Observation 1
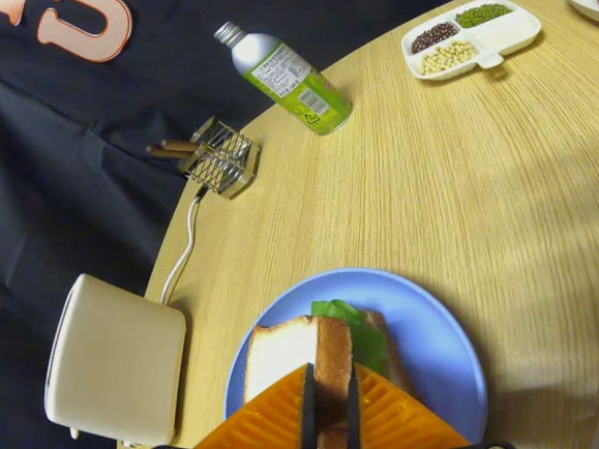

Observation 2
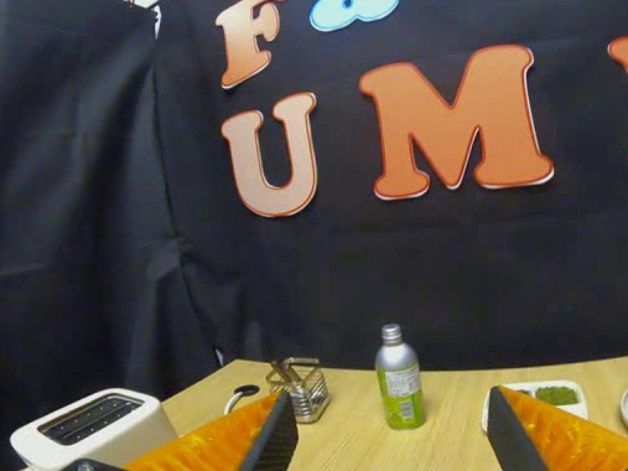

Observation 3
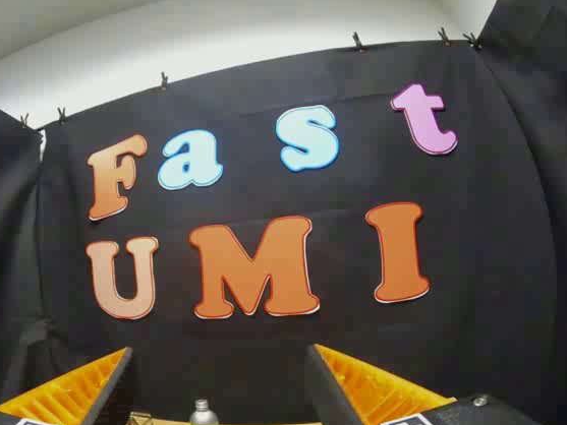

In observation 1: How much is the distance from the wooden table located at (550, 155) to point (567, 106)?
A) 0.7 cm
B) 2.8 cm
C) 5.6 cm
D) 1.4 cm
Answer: C) 5.6 cm
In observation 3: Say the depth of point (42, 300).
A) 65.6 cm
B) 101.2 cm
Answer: B) 101.2 cm
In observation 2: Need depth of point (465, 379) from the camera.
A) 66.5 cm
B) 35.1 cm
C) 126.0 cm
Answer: A) 66.5 cm
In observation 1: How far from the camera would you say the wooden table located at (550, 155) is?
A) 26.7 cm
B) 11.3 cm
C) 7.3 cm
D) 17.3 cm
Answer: D) 17.3 cm
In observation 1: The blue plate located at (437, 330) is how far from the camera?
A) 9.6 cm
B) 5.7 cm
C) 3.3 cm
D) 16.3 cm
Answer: D) 16.3 cm
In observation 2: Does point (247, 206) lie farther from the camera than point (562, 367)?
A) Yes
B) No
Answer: A) Yes
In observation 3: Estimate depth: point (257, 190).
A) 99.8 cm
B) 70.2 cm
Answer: A) 99.8 cm
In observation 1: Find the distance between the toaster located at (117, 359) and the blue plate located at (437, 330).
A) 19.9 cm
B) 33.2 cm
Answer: B) 33.2 cm
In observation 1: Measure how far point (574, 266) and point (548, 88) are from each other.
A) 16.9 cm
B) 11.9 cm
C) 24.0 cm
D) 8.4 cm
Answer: A) 16.9 cm
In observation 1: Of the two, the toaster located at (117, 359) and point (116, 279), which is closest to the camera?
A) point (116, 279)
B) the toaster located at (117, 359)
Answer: B) the toaster located at (117, 359)
